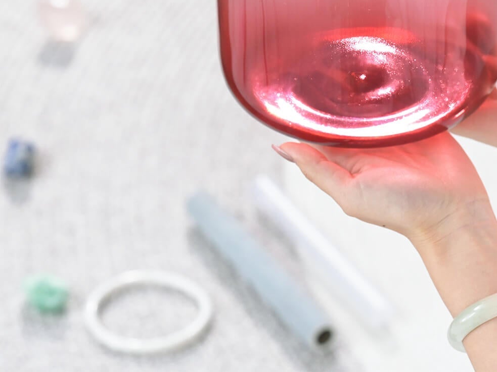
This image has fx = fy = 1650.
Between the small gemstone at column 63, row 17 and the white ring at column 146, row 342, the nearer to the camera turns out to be the white ring.
